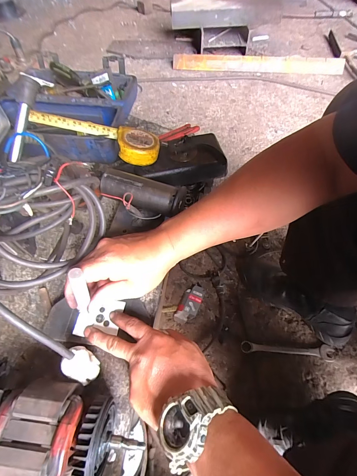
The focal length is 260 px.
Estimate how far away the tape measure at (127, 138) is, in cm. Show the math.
Opposite edges: (28, 120), (159, 152)
True size parallel to the image plane: about 24.5 cm
Apparent size = sqrt((159 - 28)^2 + (152 - 120)^2) = 135 px
Depth = focal length * true size / apparent size = 260 * 24.5 / 135 = 47.2 cm
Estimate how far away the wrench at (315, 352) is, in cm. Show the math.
Opposite edges: (240, 343), (333, 352)
True size parallel to the image plane: about 22.9 cm
Apparent size = sqrt((333 - 240)^2 + (352 - 343)^2) = 93 px
Depth = focal length * true size / apparent size = 260 * 22.9 / 93 = 64.0 cm
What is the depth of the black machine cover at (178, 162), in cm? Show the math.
Opposite edges: (116, 168), (220, 145)
True size parallel to the image plane: about 20.9 cm
Apparent size = sqrt((220 - 116)^2 + (168 - 145)^2) = 107 px
Depth = focal length * true size / apparent size = 260 * 20.9 / 107 = 50.8 cm
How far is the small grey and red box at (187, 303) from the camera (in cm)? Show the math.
Opposite edges: (198, 285), (181, 323)
True size parallel to the image plane: about 11.4 cm
Apparent size = sqrt((198 - 181)^2 + (323 - 285)^2) = 42 px
Depth = focal length * true size / apparent size = 260 * 11.4 / 42 = 70.6 cm
